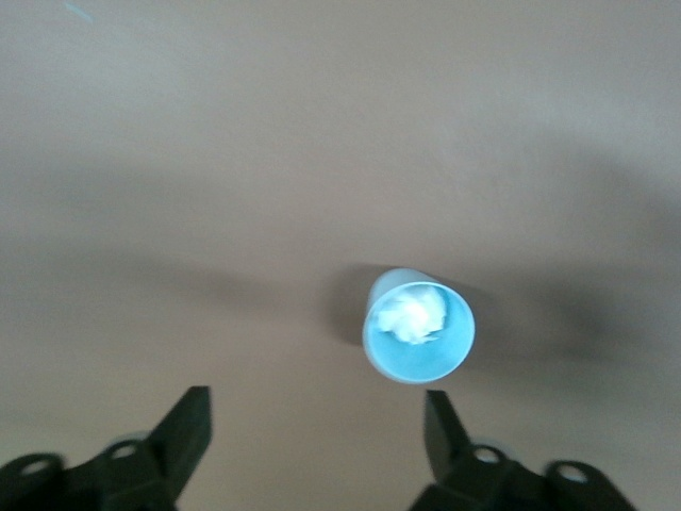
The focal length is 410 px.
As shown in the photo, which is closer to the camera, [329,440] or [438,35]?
[438,35]

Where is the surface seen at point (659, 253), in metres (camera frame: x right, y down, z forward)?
(0.273, -0.005, 0.353)

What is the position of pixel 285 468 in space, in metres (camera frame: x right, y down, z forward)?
(-0.057, 0.206, 0.404)

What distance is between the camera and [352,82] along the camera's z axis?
0.325m

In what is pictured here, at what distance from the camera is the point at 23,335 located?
372 millimetres

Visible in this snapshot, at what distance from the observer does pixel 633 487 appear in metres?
0.406

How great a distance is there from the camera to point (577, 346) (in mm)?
373

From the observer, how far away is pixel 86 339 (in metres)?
0.373

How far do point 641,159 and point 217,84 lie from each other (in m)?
0.349

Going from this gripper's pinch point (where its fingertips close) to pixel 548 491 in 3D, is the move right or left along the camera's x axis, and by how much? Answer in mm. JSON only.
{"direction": "right", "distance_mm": 59}

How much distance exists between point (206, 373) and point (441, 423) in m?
0.303

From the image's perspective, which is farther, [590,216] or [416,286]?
[590,216]

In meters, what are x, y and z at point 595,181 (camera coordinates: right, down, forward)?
(0.209, -0.065, 0.340)

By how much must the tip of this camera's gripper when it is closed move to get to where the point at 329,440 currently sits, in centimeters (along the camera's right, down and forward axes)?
(-0.4, 11.2, 23.3)

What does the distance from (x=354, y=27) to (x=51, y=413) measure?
0.441 meters

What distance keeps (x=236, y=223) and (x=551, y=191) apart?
10.45 inches

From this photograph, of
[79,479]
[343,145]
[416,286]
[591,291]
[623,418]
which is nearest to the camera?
[79,479]

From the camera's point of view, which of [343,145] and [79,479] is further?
[343,145]

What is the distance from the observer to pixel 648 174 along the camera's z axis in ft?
1.110

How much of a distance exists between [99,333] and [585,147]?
0.450 m

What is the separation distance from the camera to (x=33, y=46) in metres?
0.319

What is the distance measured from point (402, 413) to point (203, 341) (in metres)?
0.197

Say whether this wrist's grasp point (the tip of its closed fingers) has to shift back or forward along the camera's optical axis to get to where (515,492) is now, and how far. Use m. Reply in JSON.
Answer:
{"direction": "back", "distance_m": 0.063}

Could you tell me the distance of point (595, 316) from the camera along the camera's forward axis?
14.43 inches

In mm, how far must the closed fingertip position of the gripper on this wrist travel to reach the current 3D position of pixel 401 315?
164

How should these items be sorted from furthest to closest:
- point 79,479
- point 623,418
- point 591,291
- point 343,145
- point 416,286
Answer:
point 623,418
point 591,291
point 343,145
point 416,286
point 79,479

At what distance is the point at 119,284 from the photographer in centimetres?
36.2
